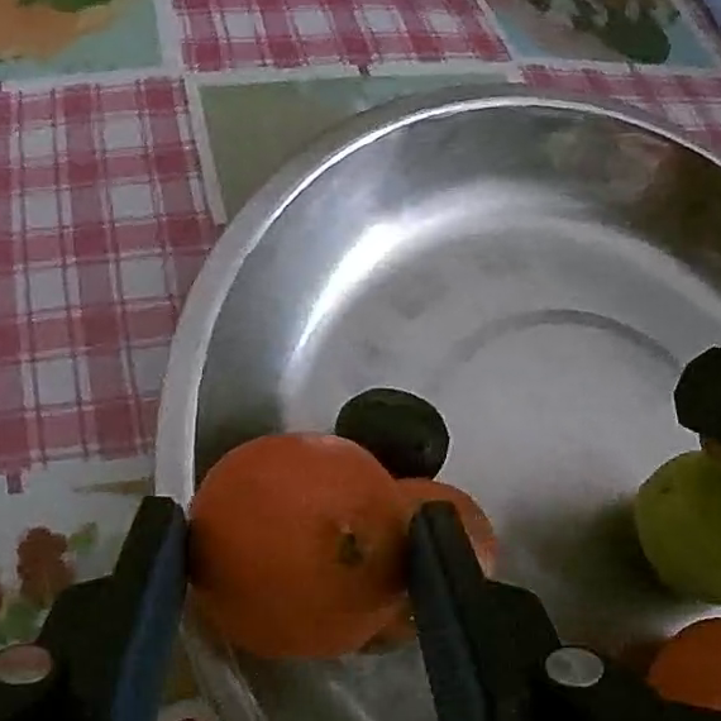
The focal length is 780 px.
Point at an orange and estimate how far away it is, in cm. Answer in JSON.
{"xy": [299, 528], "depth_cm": 11.6}
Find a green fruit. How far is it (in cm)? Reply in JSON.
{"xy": [714, 533], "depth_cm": 16.0}
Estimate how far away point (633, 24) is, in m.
0.301
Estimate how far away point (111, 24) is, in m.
0.247
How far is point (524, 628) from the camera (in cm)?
8.8
